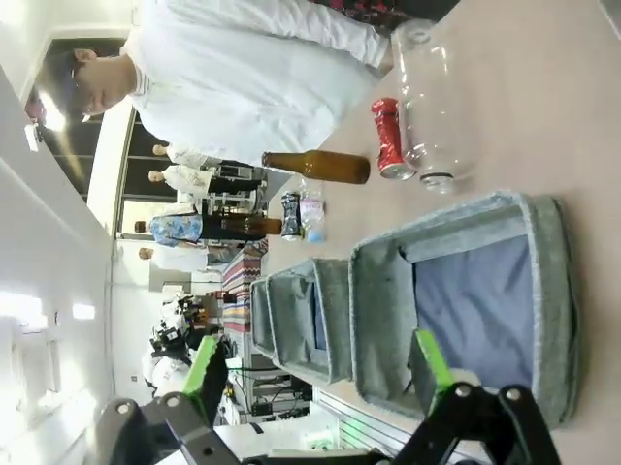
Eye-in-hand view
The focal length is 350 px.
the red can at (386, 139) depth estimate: 19.6 in
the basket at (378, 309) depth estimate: 19.2 in
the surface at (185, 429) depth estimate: 3.2 in
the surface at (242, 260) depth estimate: 100.2 in
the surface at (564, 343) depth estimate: 8.8 in
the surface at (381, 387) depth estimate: 17.8 in
